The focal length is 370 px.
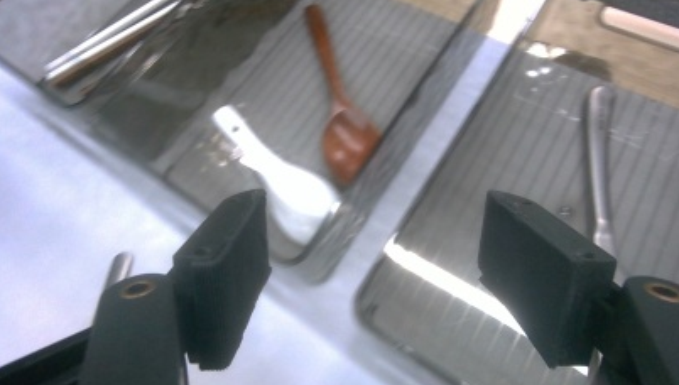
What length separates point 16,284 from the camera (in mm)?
260

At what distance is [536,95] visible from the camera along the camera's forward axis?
10.64 inches

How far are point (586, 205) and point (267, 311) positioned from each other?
0.218 m

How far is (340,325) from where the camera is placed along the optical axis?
0.227 m

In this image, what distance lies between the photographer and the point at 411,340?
21.9 cm

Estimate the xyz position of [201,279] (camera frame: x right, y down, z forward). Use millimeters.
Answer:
(-25, 16, 66)

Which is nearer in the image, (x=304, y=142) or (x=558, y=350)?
(x=558, y=350)

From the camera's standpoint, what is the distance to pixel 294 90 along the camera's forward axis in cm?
29.4

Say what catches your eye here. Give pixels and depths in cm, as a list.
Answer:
- metal utensil [600, 164]: 24.6 cm

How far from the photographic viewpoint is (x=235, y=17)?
0.329 meters

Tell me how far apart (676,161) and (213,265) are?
306 mm

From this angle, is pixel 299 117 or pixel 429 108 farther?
pixel 299 117

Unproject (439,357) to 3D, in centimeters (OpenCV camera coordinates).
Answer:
(5.9, 9.6, 21.4)

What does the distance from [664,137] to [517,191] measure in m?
0.110

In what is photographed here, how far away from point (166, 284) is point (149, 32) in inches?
13.56

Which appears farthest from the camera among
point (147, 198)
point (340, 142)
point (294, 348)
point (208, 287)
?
point (147, 198)

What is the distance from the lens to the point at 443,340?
0.217 metres

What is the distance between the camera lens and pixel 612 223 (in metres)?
0.232
